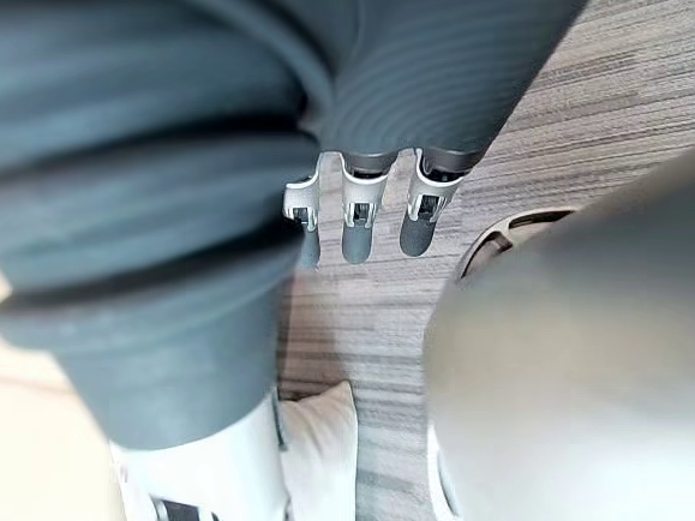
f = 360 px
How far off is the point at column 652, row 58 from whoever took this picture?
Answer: 0.572 meters
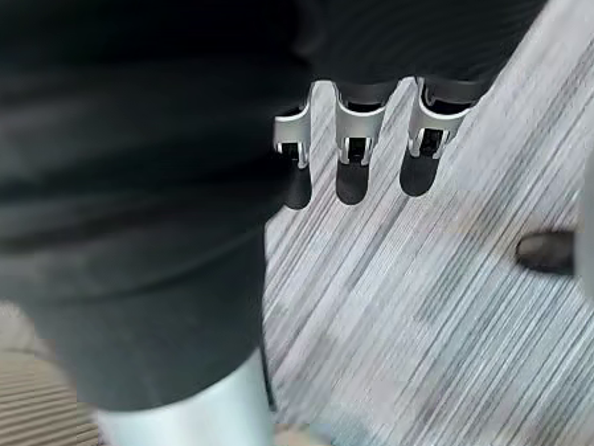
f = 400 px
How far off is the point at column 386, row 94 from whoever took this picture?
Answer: 0.139 meters
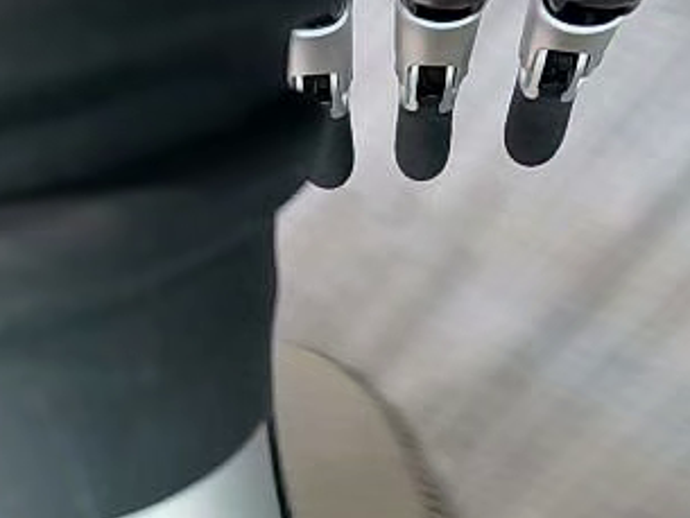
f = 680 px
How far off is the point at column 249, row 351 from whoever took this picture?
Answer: 0.070 meters
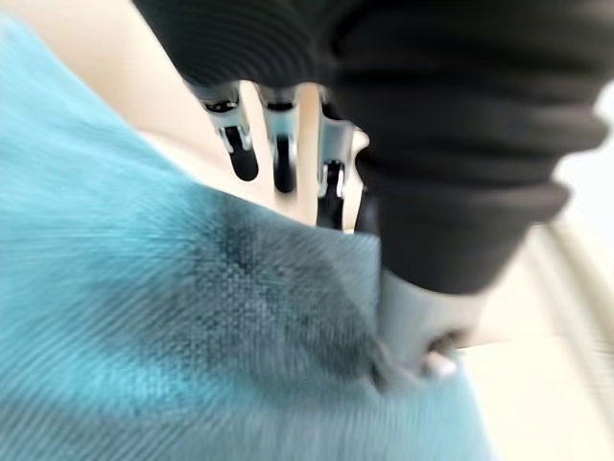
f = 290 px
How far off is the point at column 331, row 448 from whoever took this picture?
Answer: 0.126 meters
